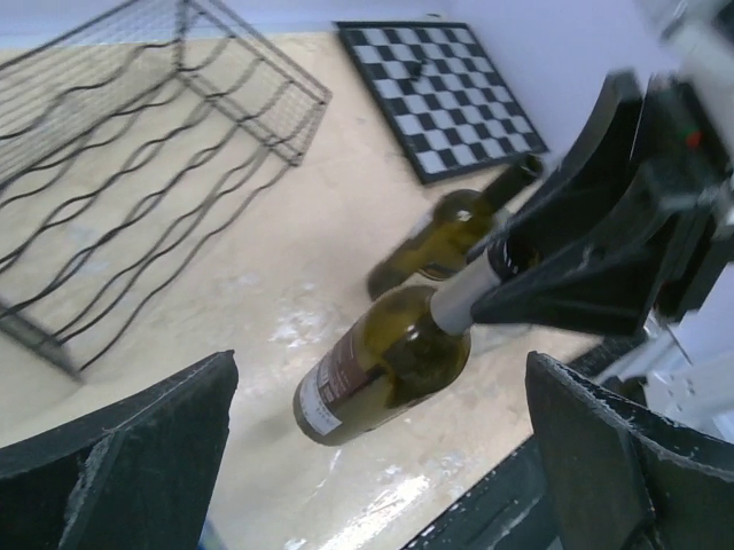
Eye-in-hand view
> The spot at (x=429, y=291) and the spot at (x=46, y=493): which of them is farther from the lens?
The spot at (x=429, y=291).
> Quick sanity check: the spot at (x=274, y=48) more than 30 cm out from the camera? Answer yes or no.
Yes.
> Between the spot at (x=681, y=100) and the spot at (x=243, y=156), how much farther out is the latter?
48.1 cm.
